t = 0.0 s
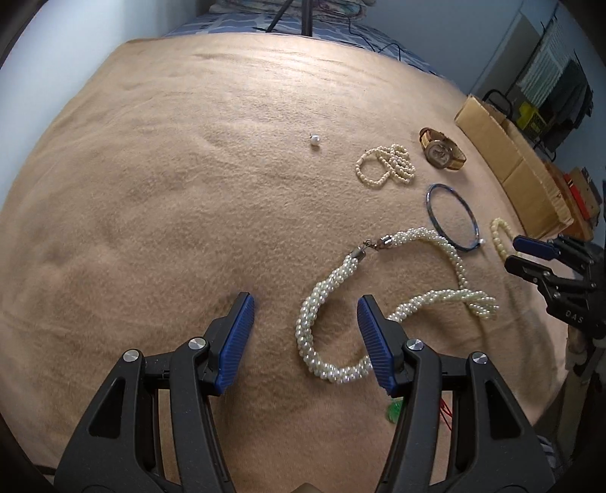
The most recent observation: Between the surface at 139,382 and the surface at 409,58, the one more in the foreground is the surface at 139,382.
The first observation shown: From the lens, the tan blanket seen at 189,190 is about 142 mm away.
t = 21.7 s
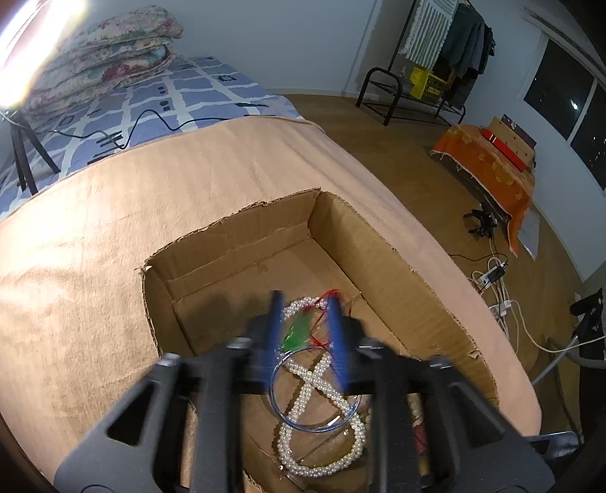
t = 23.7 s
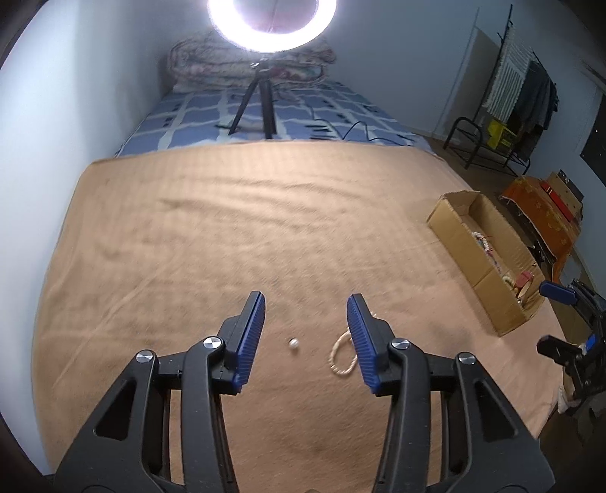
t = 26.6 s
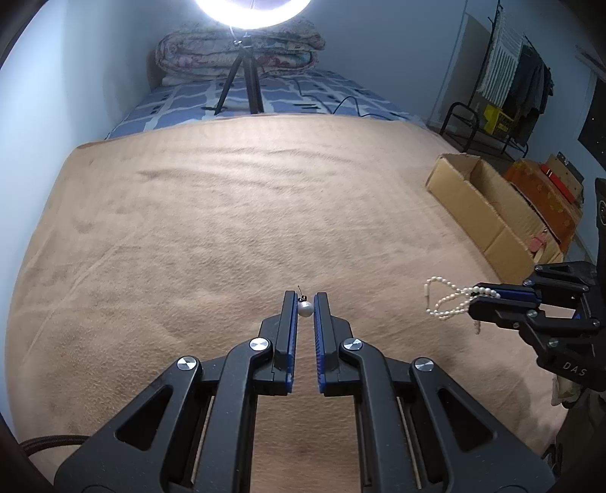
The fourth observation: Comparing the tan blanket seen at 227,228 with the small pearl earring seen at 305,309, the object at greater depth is the tan blanket.
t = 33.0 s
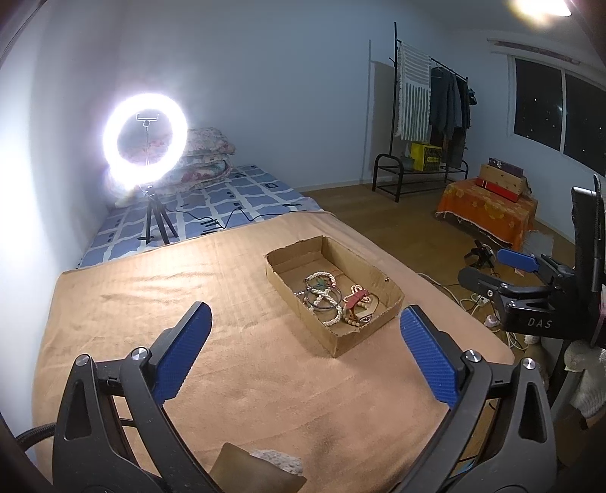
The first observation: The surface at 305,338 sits 114 mm from the camera.
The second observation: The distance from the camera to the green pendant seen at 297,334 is 178 mm.
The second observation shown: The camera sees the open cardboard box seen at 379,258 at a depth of 189 mm.
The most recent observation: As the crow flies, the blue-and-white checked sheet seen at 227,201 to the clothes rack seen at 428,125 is 2056 mm.
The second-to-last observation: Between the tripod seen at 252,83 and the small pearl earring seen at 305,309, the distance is 477 mm.
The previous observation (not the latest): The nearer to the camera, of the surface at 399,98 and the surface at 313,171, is the surface at 313,171.
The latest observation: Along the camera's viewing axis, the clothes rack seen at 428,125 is 1892 mm out.
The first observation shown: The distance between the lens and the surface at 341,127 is 209 mm.
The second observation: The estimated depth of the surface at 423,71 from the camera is 1348 mm.
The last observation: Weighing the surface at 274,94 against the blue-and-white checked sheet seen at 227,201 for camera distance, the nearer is the blue-and-white checked sheet seen at 227,201.
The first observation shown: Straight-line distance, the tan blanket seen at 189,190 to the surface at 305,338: 118 mm.
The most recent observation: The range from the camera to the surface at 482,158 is 2275 mm.
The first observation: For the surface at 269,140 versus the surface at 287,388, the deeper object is the surface at 269,140.
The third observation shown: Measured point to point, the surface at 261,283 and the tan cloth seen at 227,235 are 85 mm apart.
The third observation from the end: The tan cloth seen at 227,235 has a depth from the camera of 296 mm.
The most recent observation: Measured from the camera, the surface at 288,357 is 352 mm away.
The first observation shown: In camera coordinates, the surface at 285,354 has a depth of 111 mm.
